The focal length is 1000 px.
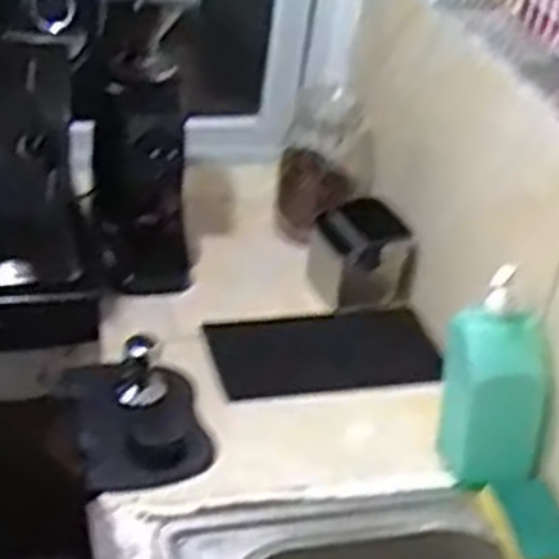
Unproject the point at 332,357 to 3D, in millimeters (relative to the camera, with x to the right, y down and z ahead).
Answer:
(76, 114, 1482)

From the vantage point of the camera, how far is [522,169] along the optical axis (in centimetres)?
111.1

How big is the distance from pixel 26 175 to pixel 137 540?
53.6 centimetres

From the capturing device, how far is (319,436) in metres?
1.183

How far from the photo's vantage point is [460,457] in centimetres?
106.9

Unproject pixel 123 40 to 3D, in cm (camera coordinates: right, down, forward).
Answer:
(-19.7, -30.0, 125.7)

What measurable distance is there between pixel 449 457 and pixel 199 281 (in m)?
0.439

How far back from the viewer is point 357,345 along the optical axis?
1.490 meters

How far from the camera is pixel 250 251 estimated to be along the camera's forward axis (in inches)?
57.79

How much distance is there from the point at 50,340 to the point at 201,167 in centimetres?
50.9

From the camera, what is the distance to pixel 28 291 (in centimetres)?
114.8

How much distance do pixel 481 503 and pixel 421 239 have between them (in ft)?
1.253

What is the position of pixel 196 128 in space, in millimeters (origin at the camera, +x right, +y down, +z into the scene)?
(-136, -244, 1629)

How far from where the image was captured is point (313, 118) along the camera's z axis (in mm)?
1420

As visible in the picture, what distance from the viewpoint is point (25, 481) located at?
129.5cm

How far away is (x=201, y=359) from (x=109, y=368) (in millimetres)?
117

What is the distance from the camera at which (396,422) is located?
3.976 feet

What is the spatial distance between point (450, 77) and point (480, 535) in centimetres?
54.9
